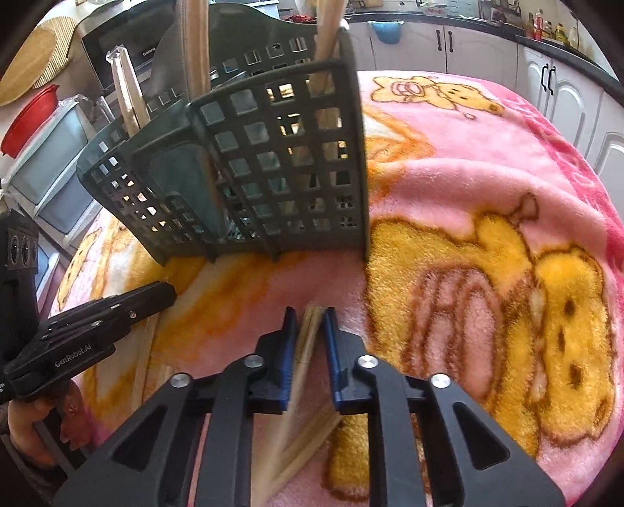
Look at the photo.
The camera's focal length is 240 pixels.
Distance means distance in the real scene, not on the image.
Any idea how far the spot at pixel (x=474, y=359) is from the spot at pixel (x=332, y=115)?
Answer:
4.9 inches
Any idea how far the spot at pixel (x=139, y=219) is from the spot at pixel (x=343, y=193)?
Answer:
5.5 inches
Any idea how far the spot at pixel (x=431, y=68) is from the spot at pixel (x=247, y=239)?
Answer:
54.9 inches
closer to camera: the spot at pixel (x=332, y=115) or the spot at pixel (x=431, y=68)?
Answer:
the spot at pixel (x=332, y=115)
